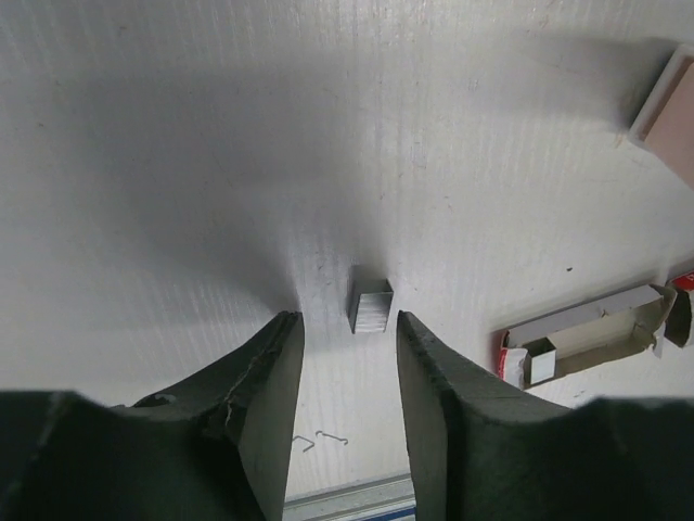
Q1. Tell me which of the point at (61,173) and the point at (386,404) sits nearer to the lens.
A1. point at (61,173)

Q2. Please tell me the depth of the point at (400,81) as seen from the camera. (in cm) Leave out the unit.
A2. 11.1

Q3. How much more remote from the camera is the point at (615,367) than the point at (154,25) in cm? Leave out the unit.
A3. 13.1

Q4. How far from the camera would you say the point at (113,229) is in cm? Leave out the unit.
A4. 11.9

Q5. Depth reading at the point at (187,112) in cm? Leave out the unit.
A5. 10.5

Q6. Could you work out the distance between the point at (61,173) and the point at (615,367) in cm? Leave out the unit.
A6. 25.7

